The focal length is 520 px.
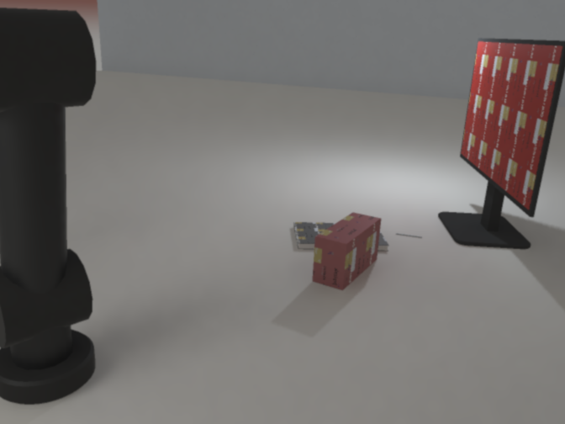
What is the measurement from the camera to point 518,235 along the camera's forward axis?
4.203 ft

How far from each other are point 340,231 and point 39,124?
2.047ft

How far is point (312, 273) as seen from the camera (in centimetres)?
105.4

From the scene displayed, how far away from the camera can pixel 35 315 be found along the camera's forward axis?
62.1cm

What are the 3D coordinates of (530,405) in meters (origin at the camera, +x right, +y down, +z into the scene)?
(0.324, 0.255, 0.708)

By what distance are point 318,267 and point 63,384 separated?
0.509m

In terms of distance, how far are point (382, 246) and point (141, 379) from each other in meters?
0.648

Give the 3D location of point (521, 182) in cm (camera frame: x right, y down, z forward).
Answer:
(48.3, -6.0, 109.0)

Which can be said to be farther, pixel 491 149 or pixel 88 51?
pixel 491 149

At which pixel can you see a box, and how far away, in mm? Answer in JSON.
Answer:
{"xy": [345, 250], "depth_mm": 964}

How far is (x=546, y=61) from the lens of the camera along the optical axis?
101.2 centimetres

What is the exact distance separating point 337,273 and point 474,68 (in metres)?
0.799

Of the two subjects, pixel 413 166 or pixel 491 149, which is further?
pixel 413 166

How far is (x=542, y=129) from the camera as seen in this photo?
1.009 meters

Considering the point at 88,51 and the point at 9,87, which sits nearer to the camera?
the point at 9,87

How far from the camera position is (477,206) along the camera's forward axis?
152.1cm

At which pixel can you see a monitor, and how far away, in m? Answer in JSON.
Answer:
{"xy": [508, 134], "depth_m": 1.178}

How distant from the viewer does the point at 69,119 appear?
2673mm

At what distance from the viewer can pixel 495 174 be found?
124.0cm
